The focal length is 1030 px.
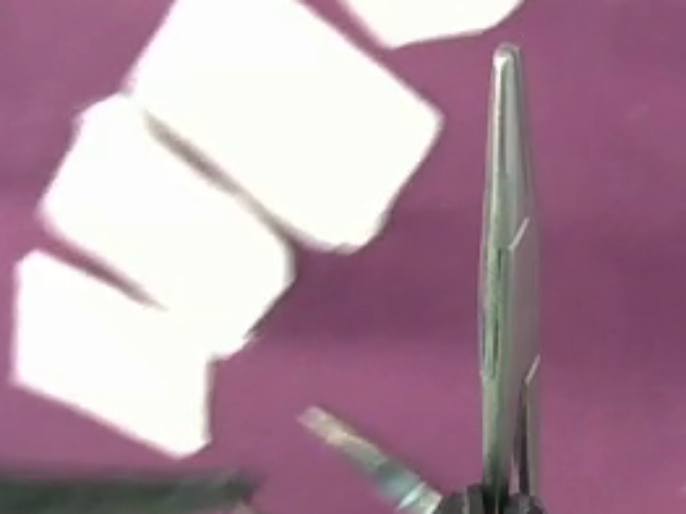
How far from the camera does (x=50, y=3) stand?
0.931ft

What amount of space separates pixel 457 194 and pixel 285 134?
0.151ft

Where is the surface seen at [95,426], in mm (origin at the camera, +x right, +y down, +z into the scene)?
(-81, 57, 350)

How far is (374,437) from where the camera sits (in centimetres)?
29.8

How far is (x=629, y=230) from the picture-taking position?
234 millimetres

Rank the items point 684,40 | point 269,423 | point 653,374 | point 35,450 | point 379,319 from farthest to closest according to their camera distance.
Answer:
point 35,450
point 269,423
point 379,319
point 653,374
point 684,40

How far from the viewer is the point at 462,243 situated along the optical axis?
25.6 cm

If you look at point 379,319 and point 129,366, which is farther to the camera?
point 129,366

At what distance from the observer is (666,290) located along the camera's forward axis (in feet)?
0.774

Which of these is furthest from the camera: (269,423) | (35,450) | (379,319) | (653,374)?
(35,450)

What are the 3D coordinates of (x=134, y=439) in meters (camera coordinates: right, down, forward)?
(-0.068, 0.060, 0.345)

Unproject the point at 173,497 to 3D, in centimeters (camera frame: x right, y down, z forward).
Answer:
(-3.1, 4.4, 19.1)

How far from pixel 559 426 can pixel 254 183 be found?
0.334 feet

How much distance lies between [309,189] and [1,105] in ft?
0.314

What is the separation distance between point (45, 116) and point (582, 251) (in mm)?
153

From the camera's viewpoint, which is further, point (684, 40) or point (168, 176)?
point (168, 176)

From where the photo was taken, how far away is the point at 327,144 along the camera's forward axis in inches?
10.25

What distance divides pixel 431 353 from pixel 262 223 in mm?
57

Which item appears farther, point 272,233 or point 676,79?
point 272,233

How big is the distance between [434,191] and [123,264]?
0.342 ft

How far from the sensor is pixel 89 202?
30.6 cm

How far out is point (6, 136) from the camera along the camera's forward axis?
0.310m

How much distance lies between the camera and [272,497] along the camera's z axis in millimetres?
329
